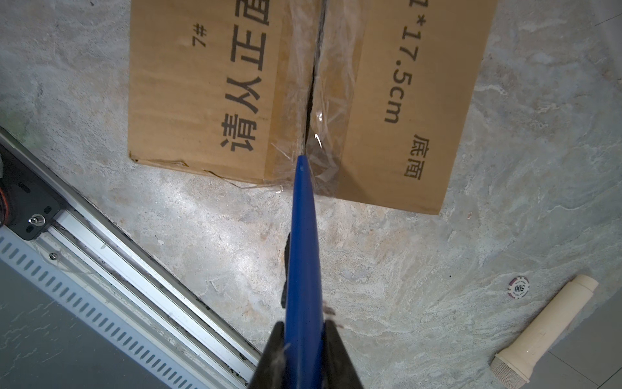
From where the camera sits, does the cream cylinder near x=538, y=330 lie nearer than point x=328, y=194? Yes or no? no
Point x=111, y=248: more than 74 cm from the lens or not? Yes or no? no
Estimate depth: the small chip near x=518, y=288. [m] 0.397 m
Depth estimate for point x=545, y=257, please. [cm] 39.3 cm
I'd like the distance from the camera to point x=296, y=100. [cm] 13.4 cm
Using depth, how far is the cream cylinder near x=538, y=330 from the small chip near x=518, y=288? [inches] 3.0 in
